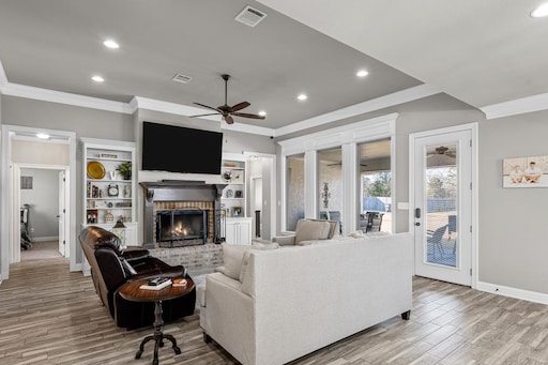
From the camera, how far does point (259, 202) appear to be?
9879 millimetres

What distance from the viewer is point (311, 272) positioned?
245 centimetres

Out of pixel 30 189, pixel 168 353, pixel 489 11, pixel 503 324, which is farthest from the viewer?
pixel 30 189

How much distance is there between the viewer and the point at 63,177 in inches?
314

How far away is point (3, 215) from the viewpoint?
529 cm

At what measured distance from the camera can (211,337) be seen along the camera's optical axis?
9.12 ft

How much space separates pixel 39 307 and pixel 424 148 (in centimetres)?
577

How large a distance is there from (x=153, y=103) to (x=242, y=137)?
2266 millimetres

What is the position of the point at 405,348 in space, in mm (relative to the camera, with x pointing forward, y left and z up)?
(2708, -1169, -1477)

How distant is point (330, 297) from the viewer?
102 inches

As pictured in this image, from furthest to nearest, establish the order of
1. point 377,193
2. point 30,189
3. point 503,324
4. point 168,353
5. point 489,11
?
point 30,189 > point 377,193 > point 503,324 > point 168,353 > point 489,11

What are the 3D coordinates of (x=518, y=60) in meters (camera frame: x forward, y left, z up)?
(2.87, -2.25, 1.12)

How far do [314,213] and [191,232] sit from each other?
2710 mm

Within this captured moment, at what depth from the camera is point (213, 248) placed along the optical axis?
20.8ft

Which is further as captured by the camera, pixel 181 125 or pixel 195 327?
pixel 181 125

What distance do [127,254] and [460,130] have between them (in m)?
5.10

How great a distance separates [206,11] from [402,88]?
11.1 ft

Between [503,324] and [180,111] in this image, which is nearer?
[503,324]

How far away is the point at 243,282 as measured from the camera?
2.30 meters

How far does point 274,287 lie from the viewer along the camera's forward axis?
2.24 meters

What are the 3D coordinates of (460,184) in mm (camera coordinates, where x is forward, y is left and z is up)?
(4594, -2784, -36)

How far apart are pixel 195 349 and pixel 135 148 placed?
14.5 ft

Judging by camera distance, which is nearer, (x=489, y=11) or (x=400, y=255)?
(x=489, y=11)
